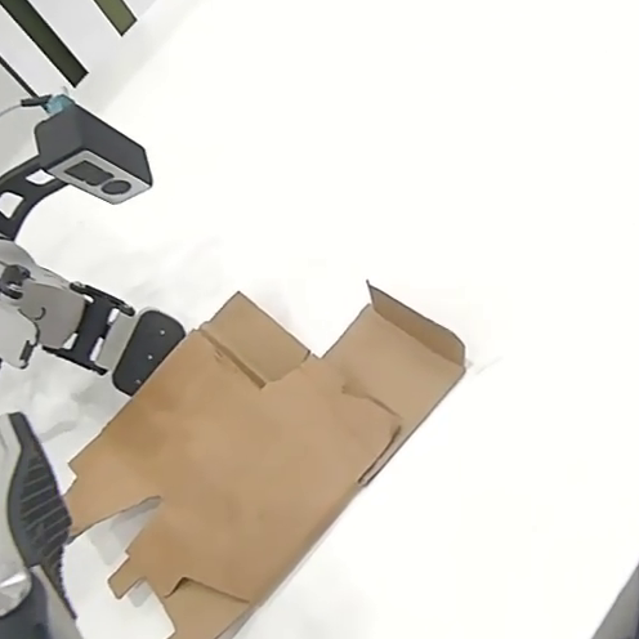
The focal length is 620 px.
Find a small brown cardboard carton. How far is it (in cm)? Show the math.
Pixel: (254, 437)
Edges: (113, 591), (383, 294)
Apparent size = √((383 - 113)² + (591 - 294)²) = 401 px
Real size ≈ 22.3 cm
Distance = focal length · real size / apparent size = 620 · 22.3 / 401 = 34.5 cm
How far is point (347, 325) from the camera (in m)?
0.368
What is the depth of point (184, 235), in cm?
48.6
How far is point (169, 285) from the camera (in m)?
0.465
